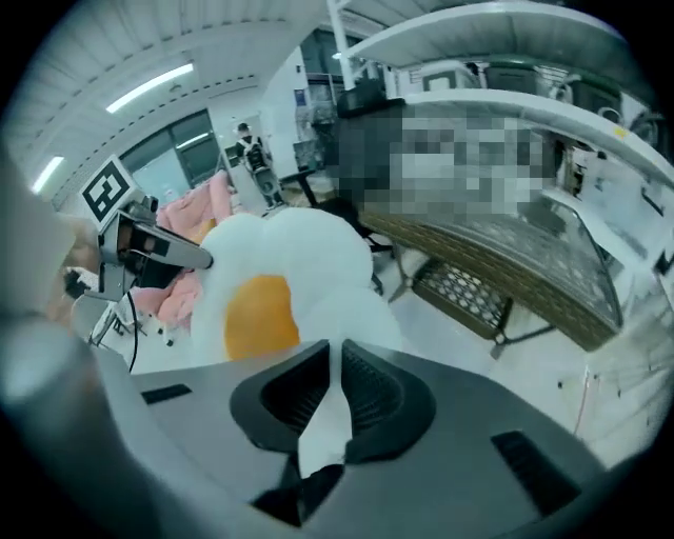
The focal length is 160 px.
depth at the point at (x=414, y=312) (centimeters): 54
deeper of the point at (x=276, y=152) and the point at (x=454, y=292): point at (x=276, y=152)
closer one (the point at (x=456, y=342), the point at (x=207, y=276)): point at (x=207, y=276)
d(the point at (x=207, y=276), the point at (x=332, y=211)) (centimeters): 80
